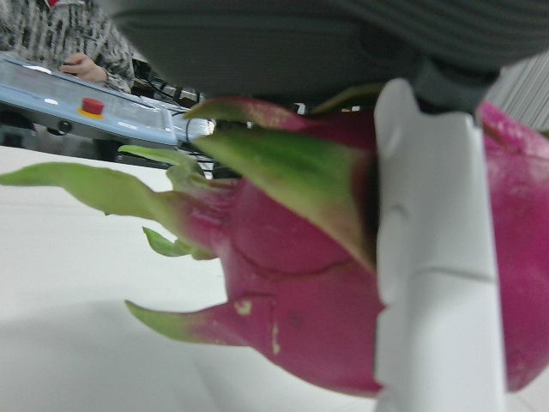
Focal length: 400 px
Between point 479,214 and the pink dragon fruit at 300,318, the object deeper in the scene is the pink dragon fruit at 300,318.
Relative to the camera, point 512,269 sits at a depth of 86 mm.
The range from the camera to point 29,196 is 352 mm.
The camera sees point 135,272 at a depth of 318 mm.
